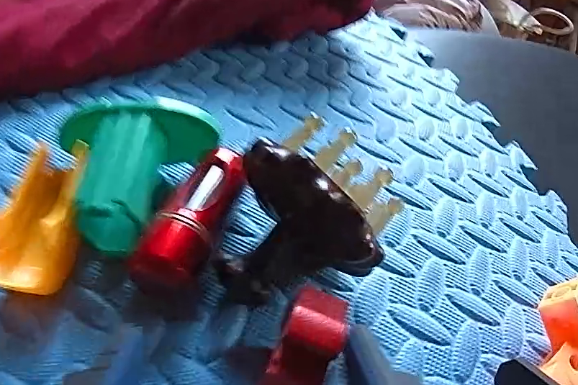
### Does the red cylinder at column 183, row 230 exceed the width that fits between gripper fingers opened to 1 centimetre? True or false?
true

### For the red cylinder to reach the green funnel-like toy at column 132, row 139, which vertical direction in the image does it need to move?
up

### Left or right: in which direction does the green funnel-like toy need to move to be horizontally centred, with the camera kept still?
right

